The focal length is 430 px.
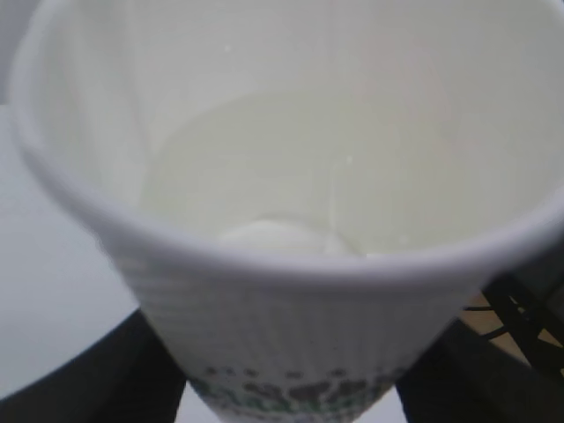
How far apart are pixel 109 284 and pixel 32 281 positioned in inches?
2.87

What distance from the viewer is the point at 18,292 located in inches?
15.24

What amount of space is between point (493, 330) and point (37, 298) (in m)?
0.40

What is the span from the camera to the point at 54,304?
0.38m

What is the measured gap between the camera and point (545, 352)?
338mm

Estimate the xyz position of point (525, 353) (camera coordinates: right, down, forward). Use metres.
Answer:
(0.195, 0.126, 0.351)

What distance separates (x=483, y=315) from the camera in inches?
14.99

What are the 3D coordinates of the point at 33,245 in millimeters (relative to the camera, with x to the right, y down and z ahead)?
(-245, 47, 430)

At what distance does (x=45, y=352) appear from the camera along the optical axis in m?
0.34

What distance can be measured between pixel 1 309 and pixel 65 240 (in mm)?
86

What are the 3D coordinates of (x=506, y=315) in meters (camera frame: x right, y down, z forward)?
(0.187, 0.099, 0.366)

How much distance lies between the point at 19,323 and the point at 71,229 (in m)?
0.11

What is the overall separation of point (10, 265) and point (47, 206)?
0.08 m

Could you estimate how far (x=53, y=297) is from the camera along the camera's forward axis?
0.38 meters

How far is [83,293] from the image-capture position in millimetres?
384

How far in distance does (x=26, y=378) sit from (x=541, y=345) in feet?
1.29

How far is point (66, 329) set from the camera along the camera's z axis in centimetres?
35.6

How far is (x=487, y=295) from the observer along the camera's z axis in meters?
0.38
